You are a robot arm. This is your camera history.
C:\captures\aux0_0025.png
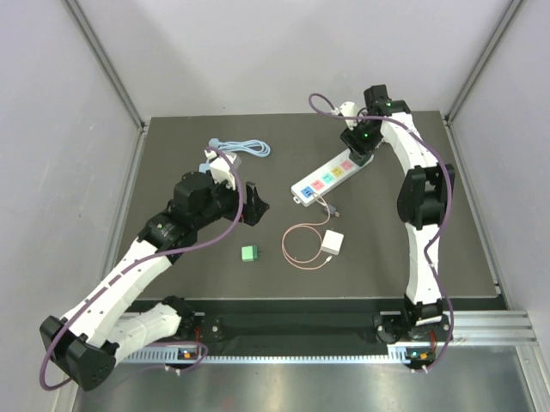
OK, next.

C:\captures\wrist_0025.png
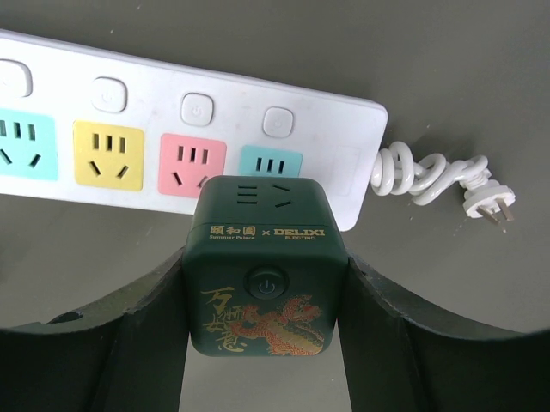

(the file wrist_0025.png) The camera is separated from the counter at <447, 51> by 200 mm.
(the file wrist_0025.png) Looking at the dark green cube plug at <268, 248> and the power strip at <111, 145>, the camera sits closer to the dark green cube plug.
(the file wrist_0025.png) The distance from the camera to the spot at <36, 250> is 216 mm.
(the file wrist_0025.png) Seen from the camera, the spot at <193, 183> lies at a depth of 183 mm.
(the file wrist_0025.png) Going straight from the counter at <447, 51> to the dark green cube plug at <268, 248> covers 176 mm.
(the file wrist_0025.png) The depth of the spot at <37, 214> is 207 mm.
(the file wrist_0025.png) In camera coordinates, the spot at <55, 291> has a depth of 230 mm.
